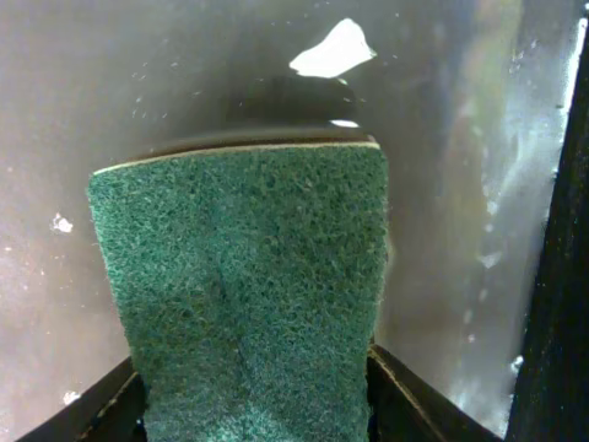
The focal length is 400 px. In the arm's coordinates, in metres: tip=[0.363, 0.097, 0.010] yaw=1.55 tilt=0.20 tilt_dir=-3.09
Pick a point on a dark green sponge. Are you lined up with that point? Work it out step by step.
Dark green sponge: at (242, 228)
Where the gripper would land: (260, 365)
Error right in the image ≈ -0.004 m
Error up in the image ≈ 0.037 m
Image right, in the arm's axes = (cos(yaw), sin(yaw)) = (cos(1.55), sin(1.55)) = (0.021, 1.000)
Image up, in the arm's axes = (-sin(yaw), cos(yaw)) = (-1.000, 0.021)
Move = error right * image right + error up * image up = -0.004 * (0.021, 1.000) + 0.037 * (-1.000, 0.021) = (-0.037, -0.003) m
New position = tip + move = (0.363, 0.097) + (-0.037, -0.003) = (0.326, 0.094) m
Length of the move = sqrt((-0.037)^2 + (-0.003)^2) = 0.037 m
Lined up (within 0.02 m)? 0.037 >= 0.02, so no
